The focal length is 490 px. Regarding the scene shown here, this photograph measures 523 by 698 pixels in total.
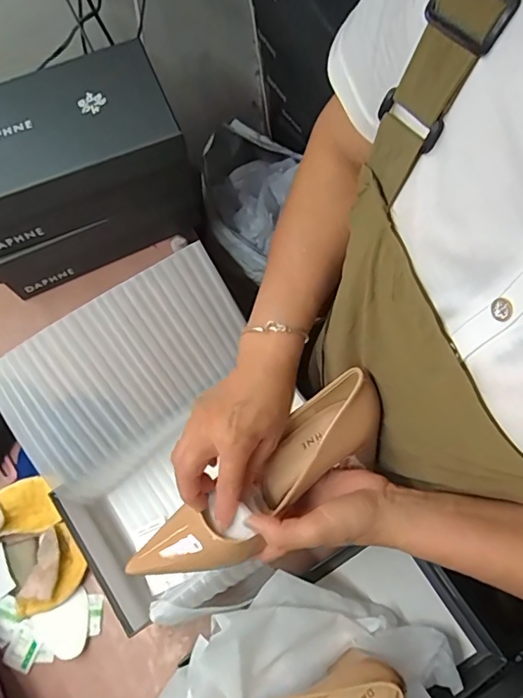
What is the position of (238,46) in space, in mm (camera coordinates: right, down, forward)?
(-46, -602, 999)

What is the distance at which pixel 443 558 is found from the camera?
13.82 inches

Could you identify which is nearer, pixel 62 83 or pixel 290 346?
pixel 290 346

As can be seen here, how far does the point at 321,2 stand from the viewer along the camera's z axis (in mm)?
872

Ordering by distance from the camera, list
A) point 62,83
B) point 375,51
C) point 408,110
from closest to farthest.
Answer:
point 408,110 → point 375,51 → point 62,83

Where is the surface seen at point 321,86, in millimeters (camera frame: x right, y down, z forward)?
(120, -525, 998)

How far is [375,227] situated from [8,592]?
592 millimetres

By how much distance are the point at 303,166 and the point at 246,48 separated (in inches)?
29.23

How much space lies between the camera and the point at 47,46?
2.713ft

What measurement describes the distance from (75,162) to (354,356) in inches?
16.11

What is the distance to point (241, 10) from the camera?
95.5 centimetres

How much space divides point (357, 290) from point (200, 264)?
212mm

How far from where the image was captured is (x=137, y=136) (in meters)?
0.583

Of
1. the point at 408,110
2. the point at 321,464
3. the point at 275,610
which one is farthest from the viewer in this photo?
the point at 275,610

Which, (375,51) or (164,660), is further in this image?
(164,660)

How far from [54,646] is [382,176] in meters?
0.606

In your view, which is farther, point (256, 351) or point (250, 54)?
point (250, 54)

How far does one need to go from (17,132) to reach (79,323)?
268 mm

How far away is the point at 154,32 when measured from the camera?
89.4cm

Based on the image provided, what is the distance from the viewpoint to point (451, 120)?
0.253 m

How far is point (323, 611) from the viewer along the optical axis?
0.521 metres

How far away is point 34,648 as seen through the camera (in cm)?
56.4

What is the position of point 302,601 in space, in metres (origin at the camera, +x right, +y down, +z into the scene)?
(0.044, 0.272, 0.522)
